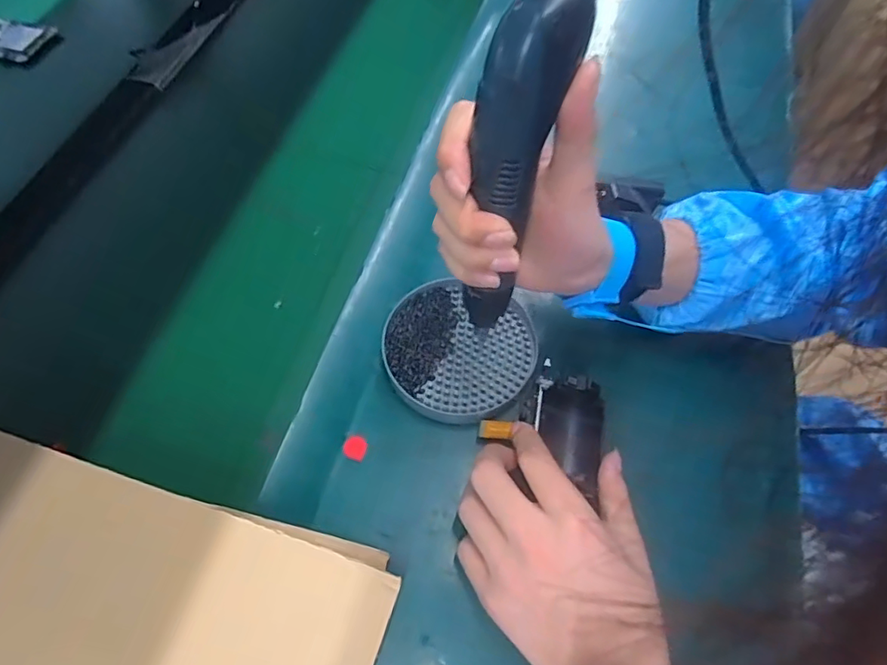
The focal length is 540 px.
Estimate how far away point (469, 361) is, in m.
0.40
